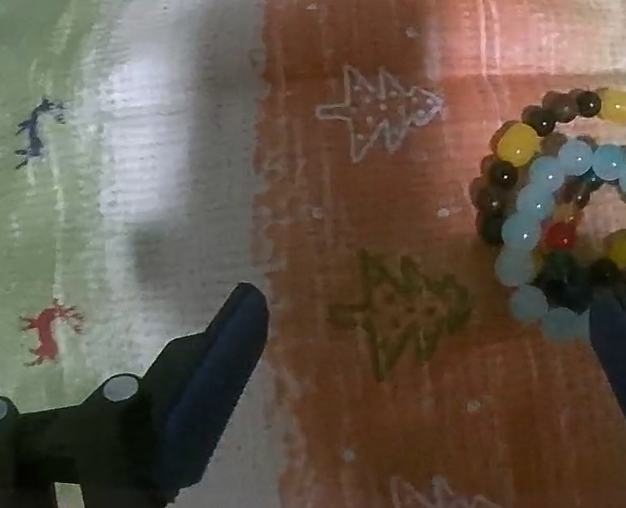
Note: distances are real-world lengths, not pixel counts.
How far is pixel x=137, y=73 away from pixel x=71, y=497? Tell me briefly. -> Around 166 millimeters.
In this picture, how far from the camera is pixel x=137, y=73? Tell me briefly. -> Close to 177 millimeters.
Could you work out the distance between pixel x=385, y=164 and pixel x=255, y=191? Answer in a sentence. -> That's roughly 43 millimeters.
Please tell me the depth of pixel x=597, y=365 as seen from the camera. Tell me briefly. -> Around 133 millimeters.
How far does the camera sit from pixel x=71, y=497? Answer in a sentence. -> It's roughly 163 millimeters from the lens.
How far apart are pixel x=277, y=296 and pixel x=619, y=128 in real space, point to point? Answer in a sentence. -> It comes to 128 millimeters.
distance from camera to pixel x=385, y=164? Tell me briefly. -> Roughly 156 millimeters from the viewpoint.
